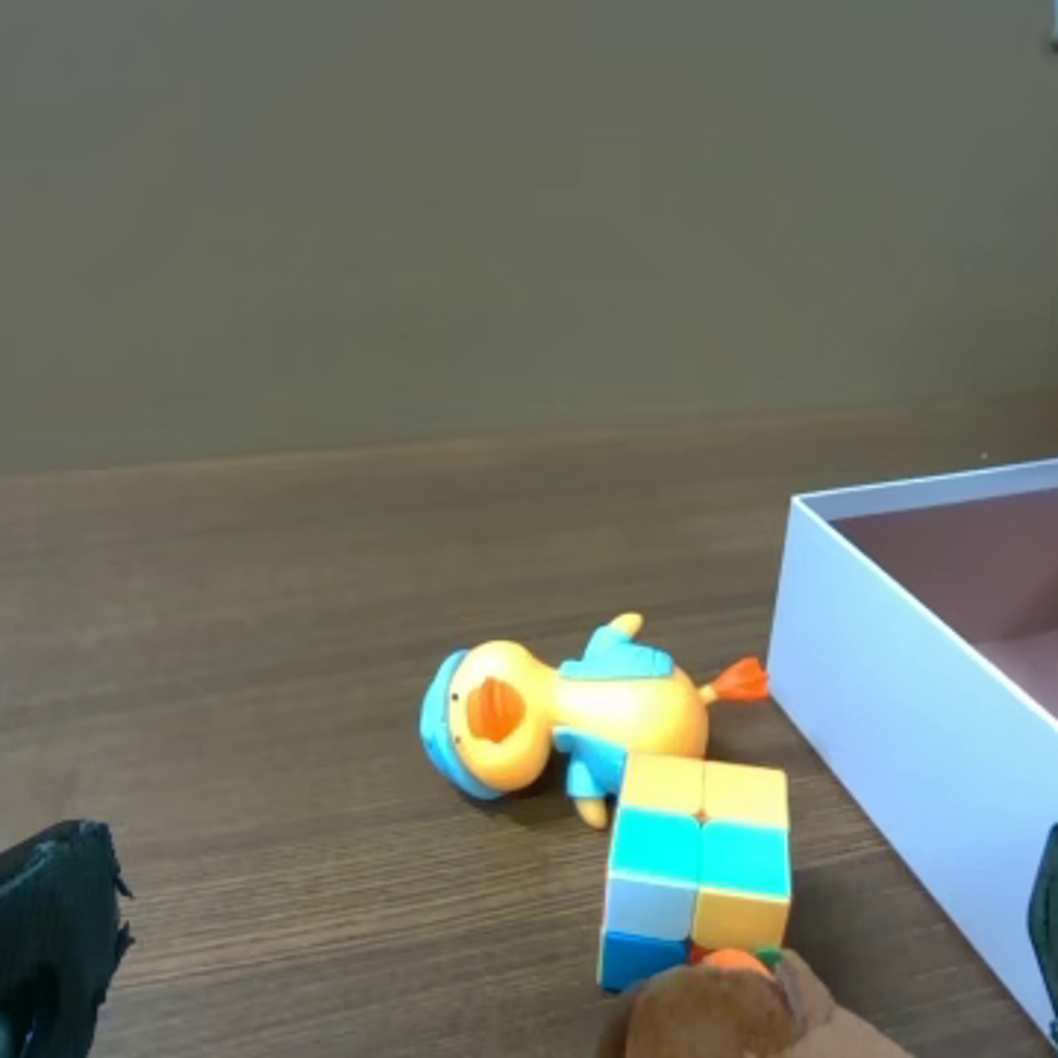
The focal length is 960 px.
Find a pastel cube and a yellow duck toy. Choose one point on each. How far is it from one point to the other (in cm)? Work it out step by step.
Pastel cube: at (745, 792), depth ≈ 28.4 cm
Yellow duck toy: at (609, 706), depth ≈ 32.7 cm
Offset across the image ≈ 4.3 cm
Depth offset = 32.7 - 28.4 = 4.3 cm
Straight-line distance = sqrt(offset across the image^2 + depth offset^2) = sqrt(4.3^2 + 4.3^2) = 6.1 cm
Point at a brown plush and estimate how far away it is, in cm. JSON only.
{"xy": [706, 1012], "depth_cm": 20.7}
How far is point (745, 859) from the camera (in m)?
0.26
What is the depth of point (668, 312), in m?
0.63
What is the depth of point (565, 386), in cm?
63.8
